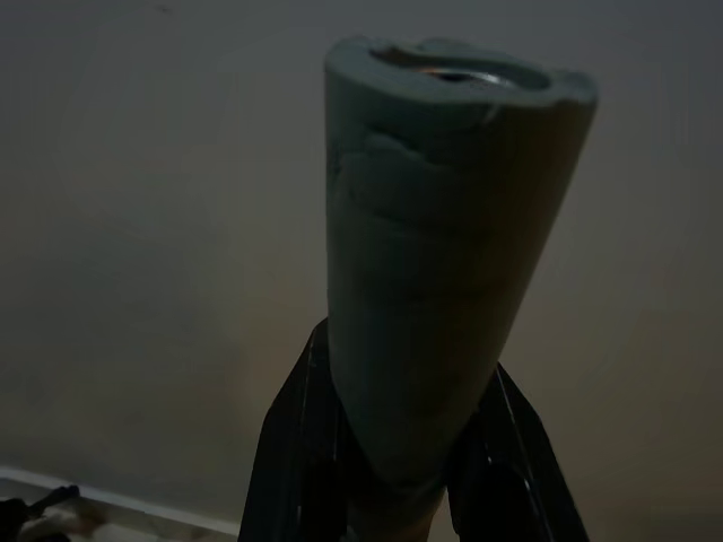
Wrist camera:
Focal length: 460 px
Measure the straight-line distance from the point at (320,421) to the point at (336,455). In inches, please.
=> about 0.2 inches
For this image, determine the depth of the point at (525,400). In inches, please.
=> about 2.8 inches
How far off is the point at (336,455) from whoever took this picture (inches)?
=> about 2.5 inches
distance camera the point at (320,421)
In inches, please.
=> about 2.6 inches
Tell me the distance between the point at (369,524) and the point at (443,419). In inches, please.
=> about 1.1 inches
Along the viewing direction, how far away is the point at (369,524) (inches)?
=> about 3.1 inches
